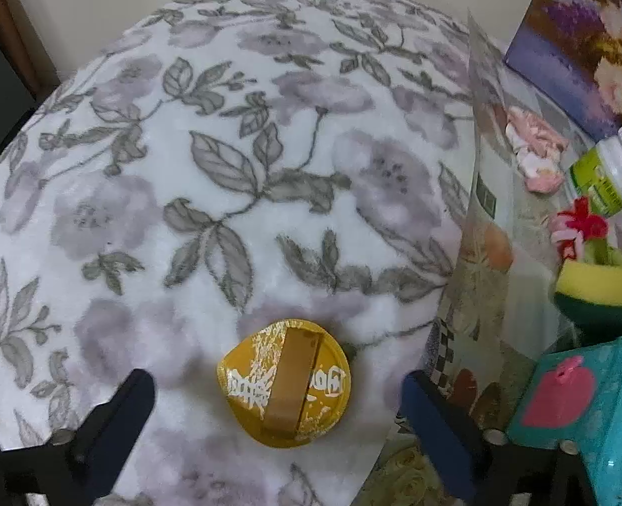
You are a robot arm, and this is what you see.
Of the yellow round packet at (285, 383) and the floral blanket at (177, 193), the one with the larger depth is the floral blanket.
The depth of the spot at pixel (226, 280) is 13.5 centimeters.
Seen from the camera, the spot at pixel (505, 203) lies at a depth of 17.5 centimeters.
